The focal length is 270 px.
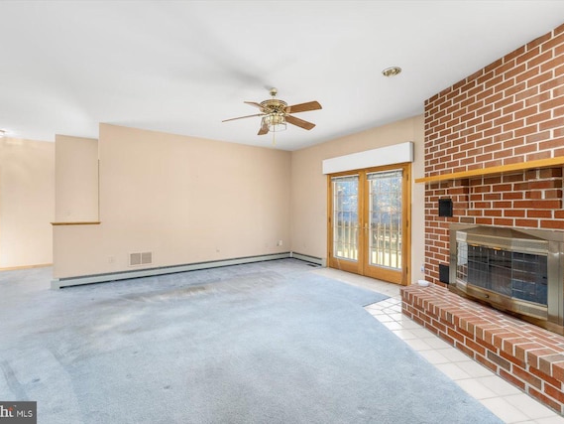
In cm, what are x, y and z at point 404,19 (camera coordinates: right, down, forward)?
(93, -146, 206)

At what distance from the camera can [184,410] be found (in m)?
1.71

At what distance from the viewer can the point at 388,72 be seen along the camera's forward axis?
2.87 meters

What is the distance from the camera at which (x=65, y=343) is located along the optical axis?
2.58m

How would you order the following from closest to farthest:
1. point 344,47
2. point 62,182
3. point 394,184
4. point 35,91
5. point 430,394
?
point 430,394
point 344,47
point 35,91
point 394,184
point 62,182

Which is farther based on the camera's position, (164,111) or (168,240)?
(168,240)

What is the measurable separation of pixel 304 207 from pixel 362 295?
9.91 ft

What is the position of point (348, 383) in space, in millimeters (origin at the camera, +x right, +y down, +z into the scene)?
(476, 1224, 1949)

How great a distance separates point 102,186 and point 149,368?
3677 millimetres

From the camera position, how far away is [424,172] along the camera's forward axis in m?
3.74

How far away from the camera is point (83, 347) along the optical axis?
2.51 metres

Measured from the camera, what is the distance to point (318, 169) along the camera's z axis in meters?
6.14

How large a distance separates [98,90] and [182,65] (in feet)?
4.63

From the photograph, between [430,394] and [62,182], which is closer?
[430,394]

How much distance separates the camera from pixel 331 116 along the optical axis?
168 inches

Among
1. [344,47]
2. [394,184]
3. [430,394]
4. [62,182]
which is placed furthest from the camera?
[62,182]

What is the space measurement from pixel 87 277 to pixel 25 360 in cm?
264

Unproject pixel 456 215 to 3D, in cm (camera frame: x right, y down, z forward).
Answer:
(198, 5, 308)

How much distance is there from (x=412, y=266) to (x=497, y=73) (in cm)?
273

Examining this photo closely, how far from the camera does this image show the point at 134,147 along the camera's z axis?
5.01 meters

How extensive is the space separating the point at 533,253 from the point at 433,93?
7.08 ft

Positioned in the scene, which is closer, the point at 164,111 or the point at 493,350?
the point at 493,350

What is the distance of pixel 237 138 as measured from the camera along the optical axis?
18.8 feet
